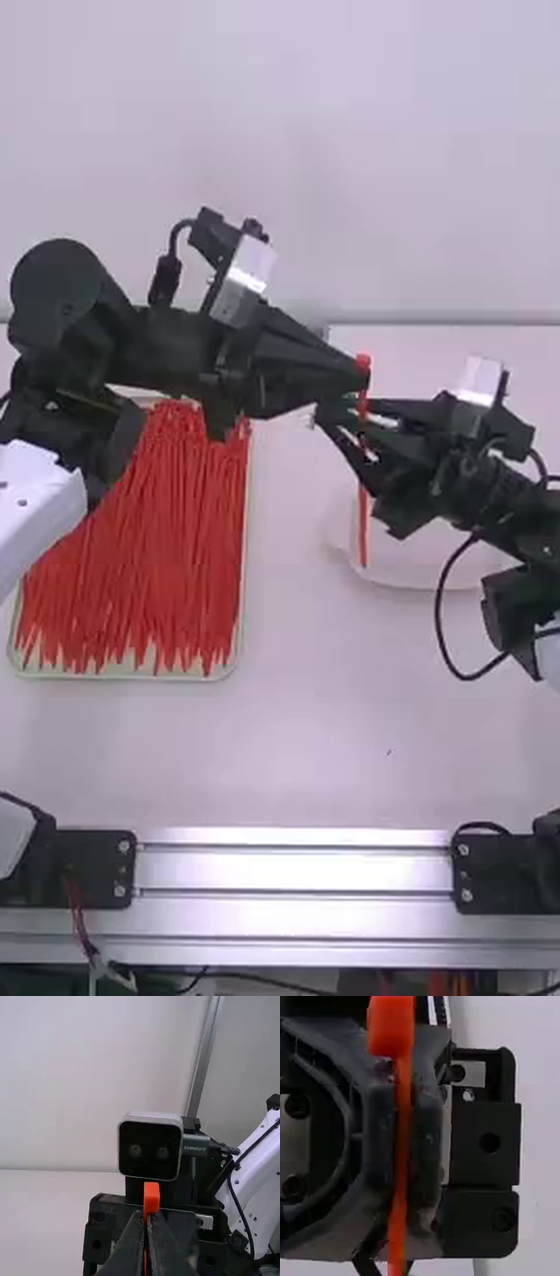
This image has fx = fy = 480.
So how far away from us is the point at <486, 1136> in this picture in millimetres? Estimated at 166 mm.
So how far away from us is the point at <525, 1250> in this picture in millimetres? Estimated at 843 mm.
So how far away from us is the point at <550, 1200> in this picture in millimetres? Estimated at 766 mm.
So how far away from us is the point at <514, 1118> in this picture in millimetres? Estimated at 166 mm.
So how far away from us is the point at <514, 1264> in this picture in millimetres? Estimated at 875 mm.
